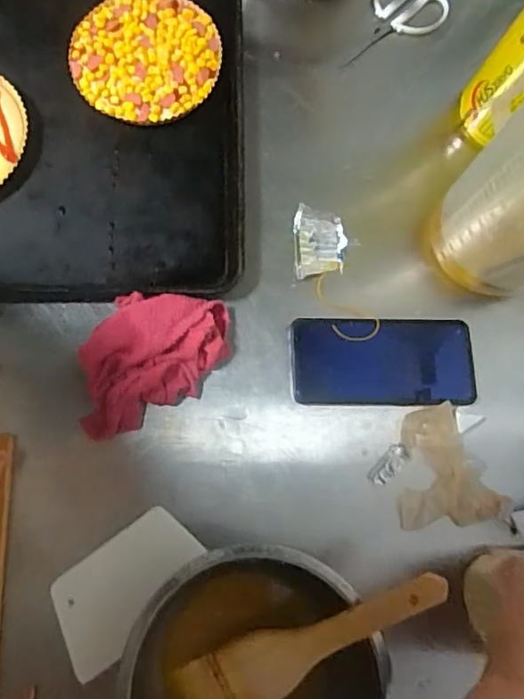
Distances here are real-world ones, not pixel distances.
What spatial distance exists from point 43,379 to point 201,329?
0.552 feet

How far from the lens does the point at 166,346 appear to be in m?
0.466

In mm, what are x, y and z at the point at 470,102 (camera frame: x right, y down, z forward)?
(199, -244, 547)

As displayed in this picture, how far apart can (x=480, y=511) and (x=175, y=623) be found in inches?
10.38

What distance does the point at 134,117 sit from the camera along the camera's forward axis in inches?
20.31

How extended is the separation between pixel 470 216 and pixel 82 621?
0.449 metres

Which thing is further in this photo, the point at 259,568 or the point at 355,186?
the point at 355,186

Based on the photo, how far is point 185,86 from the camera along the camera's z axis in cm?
51.9

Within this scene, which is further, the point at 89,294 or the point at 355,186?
the point at 355,186

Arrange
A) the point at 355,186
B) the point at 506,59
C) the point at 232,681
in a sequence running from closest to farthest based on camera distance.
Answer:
the point at 232,681, the point at 506,59, the point at 355,186

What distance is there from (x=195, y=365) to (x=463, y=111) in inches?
14.34

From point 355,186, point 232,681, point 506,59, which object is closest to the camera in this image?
point 232,681

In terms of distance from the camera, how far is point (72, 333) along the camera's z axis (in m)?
0.509

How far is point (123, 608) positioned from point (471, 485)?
0.302 m

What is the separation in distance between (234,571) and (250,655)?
0.190 ft

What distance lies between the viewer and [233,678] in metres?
0.440

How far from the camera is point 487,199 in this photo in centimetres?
44.6

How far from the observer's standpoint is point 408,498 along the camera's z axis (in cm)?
51.0

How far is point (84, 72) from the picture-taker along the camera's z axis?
0.515m

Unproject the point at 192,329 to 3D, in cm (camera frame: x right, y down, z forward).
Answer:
(-6.0, -2.0, 46.7)

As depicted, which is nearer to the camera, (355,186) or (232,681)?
(232,681)

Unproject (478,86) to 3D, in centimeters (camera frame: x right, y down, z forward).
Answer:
(20.2, -25.5, 53.4)

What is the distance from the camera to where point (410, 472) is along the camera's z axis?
1.683 ft
